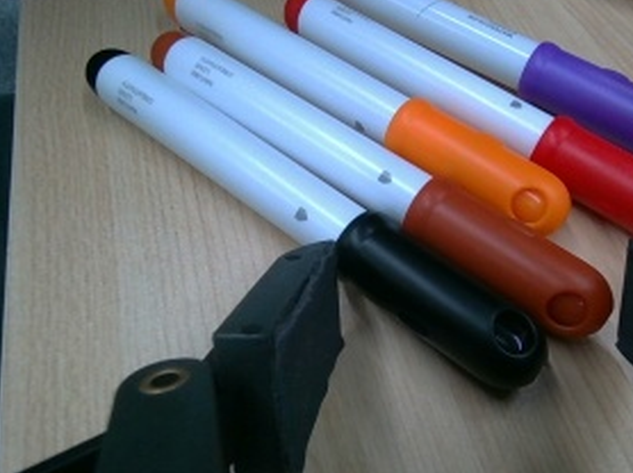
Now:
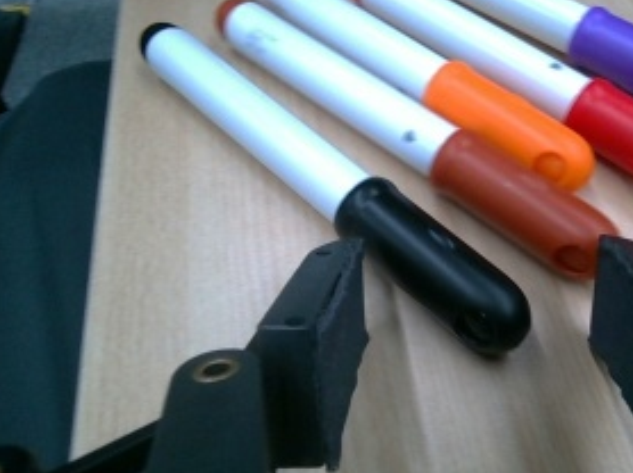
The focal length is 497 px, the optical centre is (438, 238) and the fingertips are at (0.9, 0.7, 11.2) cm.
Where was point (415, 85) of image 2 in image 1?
[374, 123]
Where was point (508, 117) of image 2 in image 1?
[479, 160]
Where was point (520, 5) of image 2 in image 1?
[469, 42]
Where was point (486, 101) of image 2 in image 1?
[454, 143]
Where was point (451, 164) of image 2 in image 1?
[427, 218]
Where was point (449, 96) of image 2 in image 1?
[414, 137]
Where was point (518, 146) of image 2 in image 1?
[492, 191]
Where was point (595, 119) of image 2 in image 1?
[563, 160]
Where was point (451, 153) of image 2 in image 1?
[426, 206]
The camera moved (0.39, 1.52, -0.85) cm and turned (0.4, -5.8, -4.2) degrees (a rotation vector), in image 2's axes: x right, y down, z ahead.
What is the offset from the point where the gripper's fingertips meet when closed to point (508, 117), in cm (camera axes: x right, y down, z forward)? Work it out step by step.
Same point in image 1: (479, 160)
Lens distortion: small
Corrected for the turn = (479, 160) rotated by (-0.4, 5.8, 4.2) degrees = (536, 168)
Shift in y = 168 − 117 = 51 px
Pixels from centre = 168 − 238 = -70 px
Depth = (focal length × move down − pixels from centre × move ahead) / shift = (497 × 1.52 − (-70) × (-0.85)) / 51 = (755.44 − 59.5) / 51 = 695.94 / 51 = 13.6 cm
Right of the camera = (x − centre x) × depth / focal length = (508 − 438) × 13.6 / 497 = 1.9 cm
Down from the camera = (y − centre y) × depth / focal length = (117 − 238) × 13.6 / 497 = -3.3 cm
Offset = (right, down, depth) − fingertips = (1.9, -3.3, 13.6) − (0.9, 0.7, 11.2) = (1.0, -4.0, 2.4) cm
If I closed now, would that point be between the fingertips? no
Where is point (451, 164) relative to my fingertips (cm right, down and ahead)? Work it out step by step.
Same point in image 1: (427, 218)
Lens distortion: small
Corrected for the turn = (427, 218) rotated by (-0.4, 5.8, 4.2) degrees = (479, 223)
Shift in y = 223 − 164 = 59 px
Pixels from centre = 223 − 238 = -15 px
Depth = (focal length × move down − pixels from centre × move ahead) / shift = (497 × 1.52 − (-15) × (-0.85)) / 59 = (755.44 − 12.75) / 59 = 742.69 / 59 = 12.6 cm
Right of the camera = (x − centre x) × depth / focal length = (451 − 438) × 12.6 / 497 = 0.3 cm
Down from the camera = (y − centre y) × depth / focal length = (164 − 238) × 12.6 / 497 = -1.9 cm
Offset = (right, down, depth) − fingertips = (0.3, -1.9, 12.6) − (0.9, 0.7, 11.2) = (-0.6, -2.6, 1.4) cm
If I closed now, would that point be between the fingertips? no
